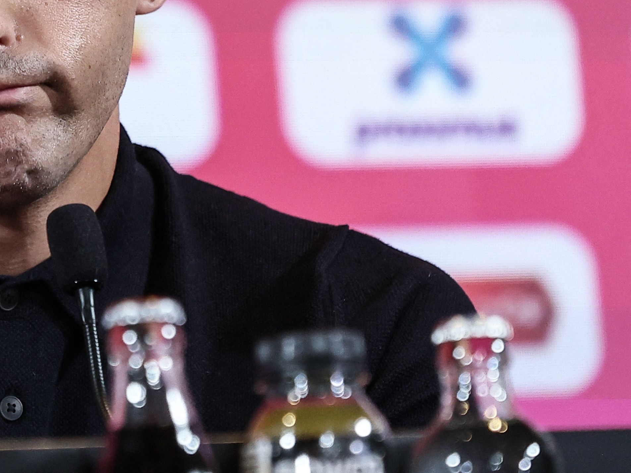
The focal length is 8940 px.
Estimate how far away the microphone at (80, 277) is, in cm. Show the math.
Edge pixels: (50, 213), (109, 418)
Physical span parallel to the image plane ~ 8.9 cm
Span in pixels = sqrt((109 - 50)**2 + (418 - 213)**2) = 213 px
Distance = focal length * physical span / span in pixels = 8940 * 8.9 / 213 = 373.5 cm
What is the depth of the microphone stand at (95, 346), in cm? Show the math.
Edge pixels: (88, 286), (105, 422)
Physical span parallel to the image plane ~ 5.7 cm
Span in pixels = sqrt((105 - 88)**2 + (422 - 286)**2) = 137 px
Distance = focal length * physical span / span in pixels = 8940 * 5.7 / 137 = 372.0 cm
